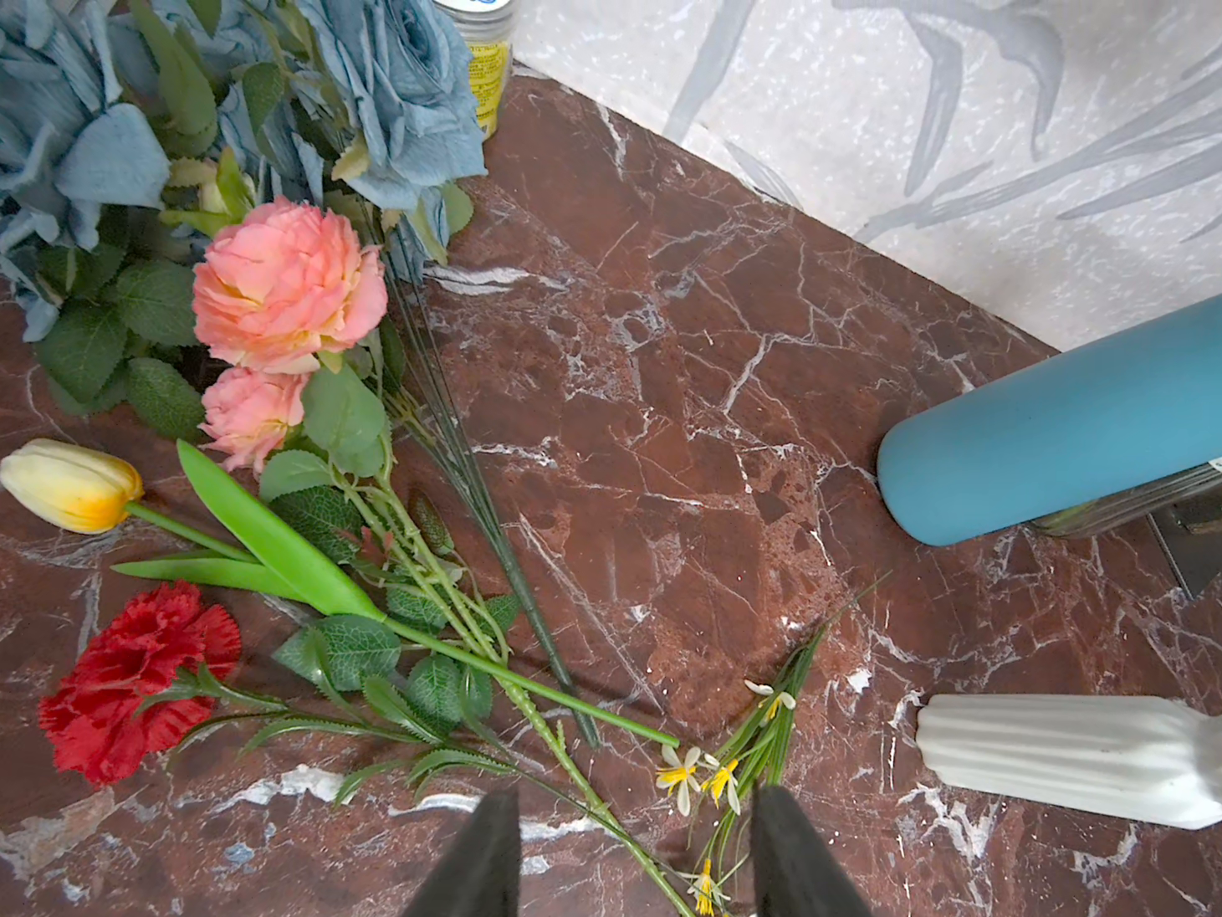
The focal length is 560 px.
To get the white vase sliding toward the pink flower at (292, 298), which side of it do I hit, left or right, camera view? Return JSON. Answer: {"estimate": "right"}
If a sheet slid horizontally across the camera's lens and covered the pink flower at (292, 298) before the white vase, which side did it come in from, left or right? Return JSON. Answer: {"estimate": "left"}
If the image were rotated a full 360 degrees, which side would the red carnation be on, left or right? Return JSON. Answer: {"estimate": "left"}
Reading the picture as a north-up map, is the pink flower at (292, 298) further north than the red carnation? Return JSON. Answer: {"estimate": "yes"}
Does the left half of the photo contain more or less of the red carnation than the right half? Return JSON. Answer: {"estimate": "more"}
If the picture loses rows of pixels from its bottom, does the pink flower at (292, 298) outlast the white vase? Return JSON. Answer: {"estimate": "yes"}
